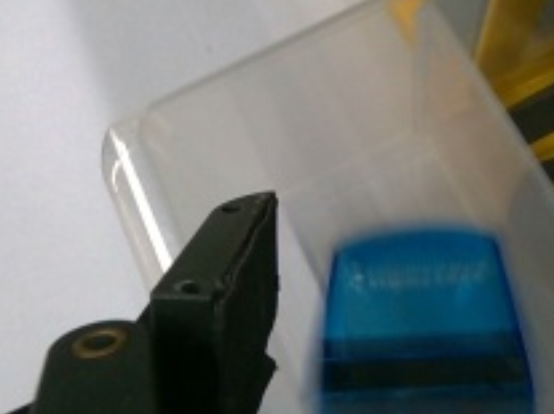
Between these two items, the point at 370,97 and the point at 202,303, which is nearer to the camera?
the point at 202,303

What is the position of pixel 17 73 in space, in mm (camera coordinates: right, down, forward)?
(-109, -58, 265)

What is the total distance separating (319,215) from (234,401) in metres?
0.148

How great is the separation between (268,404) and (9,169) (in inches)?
5.59

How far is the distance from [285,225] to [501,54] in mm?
100

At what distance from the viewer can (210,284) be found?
74mm

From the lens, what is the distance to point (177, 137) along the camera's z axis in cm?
13.6

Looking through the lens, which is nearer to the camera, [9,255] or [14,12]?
[9,255]

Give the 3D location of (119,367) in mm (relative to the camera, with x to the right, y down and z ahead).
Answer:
(-17, 17, 67)

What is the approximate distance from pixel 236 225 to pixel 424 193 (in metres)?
0.138

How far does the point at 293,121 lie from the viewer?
0.234m

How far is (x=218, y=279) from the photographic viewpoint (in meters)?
0.076

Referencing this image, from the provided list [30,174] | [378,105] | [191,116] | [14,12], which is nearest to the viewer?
[191,116]

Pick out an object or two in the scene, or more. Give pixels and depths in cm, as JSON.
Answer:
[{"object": "drawer", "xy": [333, 113], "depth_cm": 22.9}]

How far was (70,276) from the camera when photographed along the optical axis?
23.4 centimetres

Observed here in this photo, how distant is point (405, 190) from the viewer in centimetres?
21.6

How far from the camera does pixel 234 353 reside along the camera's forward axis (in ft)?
0.248

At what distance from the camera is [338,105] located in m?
0.229
